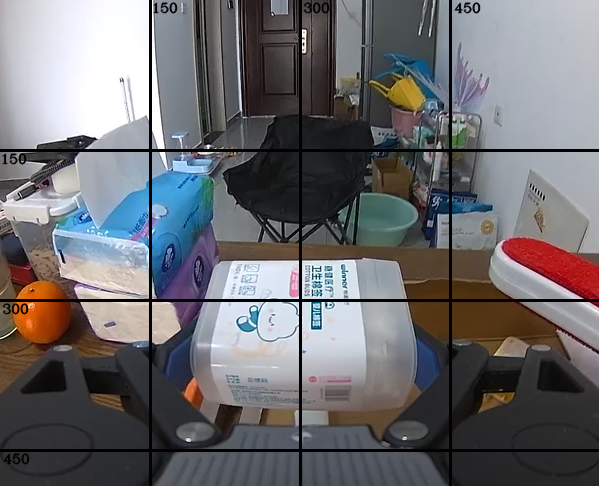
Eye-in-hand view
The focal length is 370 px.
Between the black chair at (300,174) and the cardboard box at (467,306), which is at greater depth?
the black chair
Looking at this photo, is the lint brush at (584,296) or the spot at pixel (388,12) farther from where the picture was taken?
the spot at pixel (388,12)
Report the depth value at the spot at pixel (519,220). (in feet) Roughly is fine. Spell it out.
four feet
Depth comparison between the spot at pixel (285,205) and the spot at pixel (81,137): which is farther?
the spot at pixel (285,205)
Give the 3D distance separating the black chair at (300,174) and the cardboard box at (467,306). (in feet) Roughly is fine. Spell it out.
four feet
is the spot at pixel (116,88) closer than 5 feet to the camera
no
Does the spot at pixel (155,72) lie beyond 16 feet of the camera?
no
